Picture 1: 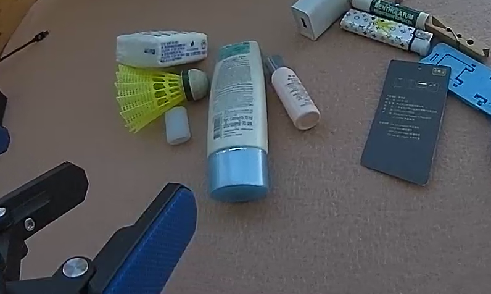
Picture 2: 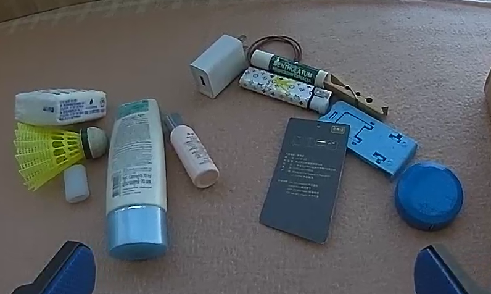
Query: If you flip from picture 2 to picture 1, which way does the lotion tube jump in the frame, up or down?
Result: up
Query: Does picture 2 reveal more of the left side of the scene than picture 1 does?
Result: no
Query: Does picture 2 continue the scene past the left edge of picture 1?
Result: no
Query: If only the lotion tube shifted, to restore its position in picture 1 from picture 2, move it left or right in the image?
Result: right
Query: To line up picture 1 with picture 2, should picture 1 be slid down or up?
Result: down
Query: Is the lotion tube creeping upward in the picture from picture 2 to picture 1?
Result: yes
